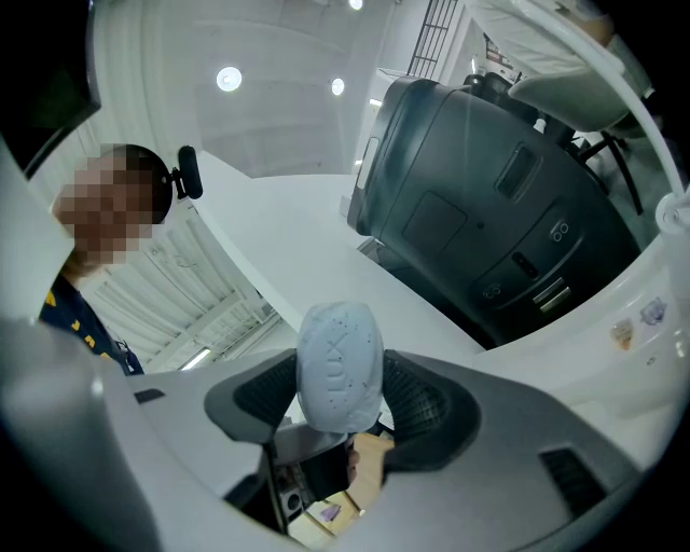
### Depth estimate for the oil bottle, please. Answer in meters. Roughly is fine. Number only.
Not in view.

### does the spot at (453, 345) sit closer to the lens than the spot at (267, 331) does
Yes.

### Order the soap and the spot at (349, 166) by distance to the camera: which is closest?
soap

